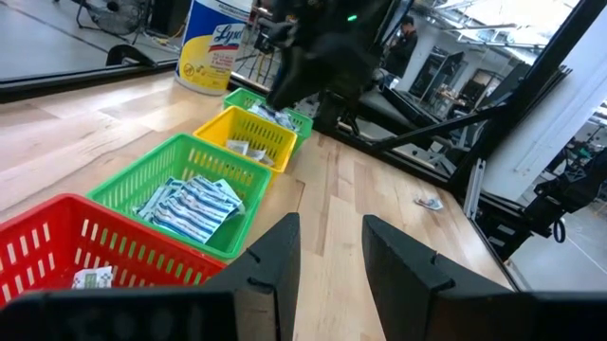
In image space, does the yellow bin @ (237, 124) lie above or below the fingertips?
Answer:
Above.
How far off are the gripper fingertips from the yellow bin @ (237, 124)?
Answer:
Approx. 41.9 centimeters.
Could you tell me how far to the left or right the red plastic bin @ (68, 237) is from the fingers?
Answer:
Left by 18.0 centimeters.
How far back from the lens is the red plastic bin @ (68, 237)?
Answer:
Approx. 21.7 centimeters.
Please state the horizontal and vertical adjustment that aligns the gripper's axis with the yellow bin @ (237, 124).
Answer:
Left by 12.3 centimeters; down by 4.0 centimeters.
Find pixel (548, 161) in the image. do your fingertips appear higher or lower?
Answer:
Lower.
